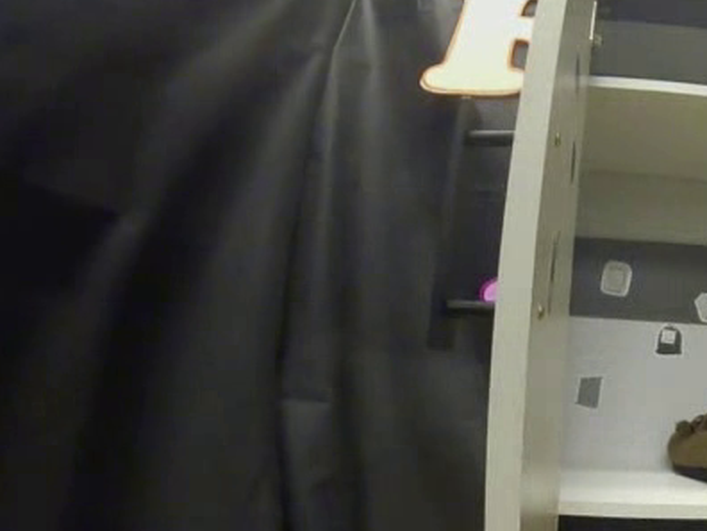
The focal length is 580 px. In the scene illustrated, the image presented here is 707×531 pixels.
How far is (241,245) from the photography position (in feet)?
2.574

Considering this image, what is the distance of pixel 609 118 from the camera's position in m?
0.563

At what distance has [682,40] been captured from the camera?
22.97 inches

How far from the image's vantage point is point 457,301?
0.794m

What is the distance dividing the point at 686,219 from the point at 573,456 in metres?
0.387

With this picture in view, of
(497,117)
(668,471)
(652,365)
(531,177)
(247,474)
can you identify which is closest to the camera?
(531,177)

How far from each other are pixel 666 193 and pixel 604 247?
12.3 cm

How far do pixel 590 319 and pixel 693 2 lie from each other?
0.464m

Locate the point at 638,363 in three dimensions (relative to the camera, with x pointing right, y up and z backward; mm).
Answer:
(349, -137, -630)

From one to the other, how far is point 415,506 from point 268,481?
0.221m

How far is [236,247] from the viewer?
77.7cm

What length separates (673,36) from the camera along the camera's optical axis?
581mm

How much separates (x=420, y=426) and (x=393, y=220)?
0.339 metres

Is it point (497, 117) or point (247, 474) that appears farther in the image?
point (497, 117)

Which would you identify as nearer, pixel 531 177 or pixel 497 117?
pixel 531 177

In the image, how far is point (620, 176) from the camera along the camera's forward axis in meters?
0.696

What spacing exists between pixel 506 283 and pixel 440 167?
65.4 centimetres

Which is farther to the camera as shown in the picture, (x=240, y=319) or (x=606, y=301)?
(x=240, y=319)

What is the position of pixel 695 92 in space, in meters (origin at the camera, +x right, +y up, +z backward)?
(0.311, 0.210, -0.469)

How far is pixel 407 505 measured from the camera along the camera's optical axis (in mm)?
773

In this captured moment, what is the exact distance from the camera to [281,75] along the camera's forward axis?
83.8cm

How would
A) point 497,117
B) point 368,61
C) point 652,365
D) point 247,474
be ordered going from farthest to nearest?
point 368,61
point 497,117
point 247,474
point 652,365

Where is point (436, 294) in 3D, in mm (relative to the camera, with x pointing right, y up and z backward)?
(118, -46, -807)
